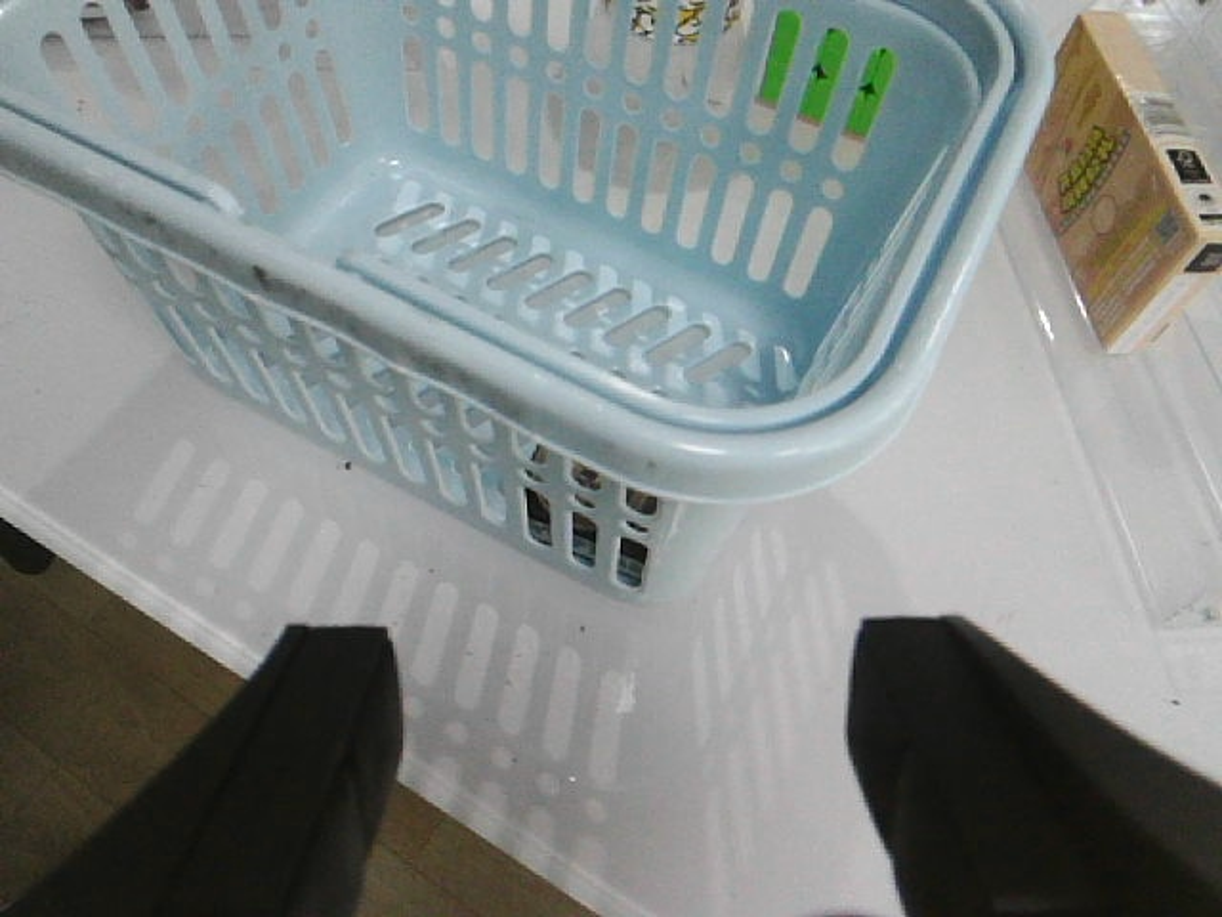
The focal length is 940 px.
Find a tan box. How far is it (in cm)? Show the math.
Pixel: (1131, 195)
Edge pixels: (1043, 209), (1198, 144)
Span in pixels = sqrt((1198 - 1043)**2 + (209 - 144)**2) = 168 px
Real span ~ 8.7 cm
Distance = focal length * real span / span in pixels = 940 * 8.7 / 168 = 48.7 cm
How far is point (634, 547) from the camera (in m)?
0.36
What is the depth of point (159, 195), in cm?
24.2
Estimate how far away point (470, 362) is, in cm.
22.2
